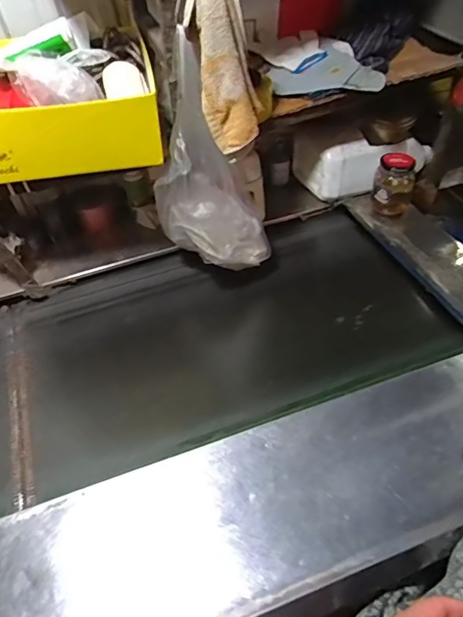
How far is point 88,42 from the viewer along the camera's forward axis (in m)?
0.85

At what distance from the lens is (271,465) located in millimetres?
693

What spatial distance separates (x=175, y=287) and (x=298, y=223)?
327 mm

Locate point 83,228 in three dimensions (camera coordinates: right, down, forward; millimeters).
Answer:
(-336, -181, 1125)

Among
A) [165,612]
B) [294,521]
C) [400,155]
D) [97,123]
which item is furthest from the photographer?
[400,155]

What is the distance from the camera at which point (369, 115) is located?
1.08 m

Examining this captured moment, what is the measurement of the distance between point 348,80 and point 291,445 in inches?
25.11

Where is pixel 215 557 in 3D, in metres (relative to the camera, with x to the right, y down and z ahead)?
(-0.020, 0.309, 0.616)

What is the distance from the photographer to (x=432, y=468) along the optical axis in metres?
0.68

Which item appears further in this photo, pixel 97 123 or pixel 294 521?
pixel 97 123

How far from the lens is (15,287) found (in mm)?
1012

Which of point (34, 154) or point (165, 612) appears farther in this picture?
point (34, 154)

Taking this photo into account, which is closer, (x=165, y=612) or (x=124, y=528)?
(x=165, y=612)

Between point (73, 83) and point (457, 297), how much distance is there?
760 millimetres

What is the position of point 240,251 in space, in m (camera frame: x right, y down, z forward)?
(0.016, -0.107, 0.928)

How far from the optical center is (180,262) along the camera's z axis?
3.477 ft

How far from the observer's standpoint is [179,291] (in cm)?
104.7

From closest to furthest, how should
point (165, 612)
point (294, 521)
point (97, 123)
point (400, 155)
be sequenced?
point (165, 612)
point (294, 521)
point (97, 123)
point (400, 155)

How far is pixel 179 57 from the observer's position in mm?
745

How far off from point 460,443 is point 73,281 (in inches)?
30.70

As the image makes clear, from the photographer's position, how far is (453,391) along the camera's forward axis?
0.75 meters

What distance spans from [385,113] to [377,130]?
0.157ft

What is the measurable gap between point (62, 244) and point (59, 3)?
46.6 centimetres
